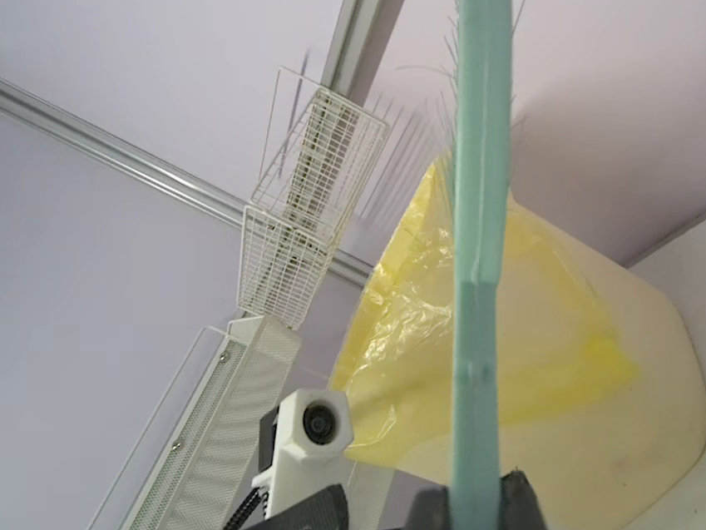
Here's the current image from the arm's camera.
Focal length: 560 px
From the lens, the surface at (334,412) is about 12.9 inches away.
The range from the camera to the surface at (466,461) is 3.7 inches.
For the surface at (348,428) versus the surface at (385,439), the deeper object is the surface at (385,439).
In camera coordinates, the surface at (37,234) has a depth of 34.4 inches.
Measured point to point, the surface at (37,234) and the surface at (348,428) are 27.5 inches apart.
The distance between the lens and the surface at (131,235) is 35.1 inches.
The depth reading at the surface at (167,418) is 32.3 inches.
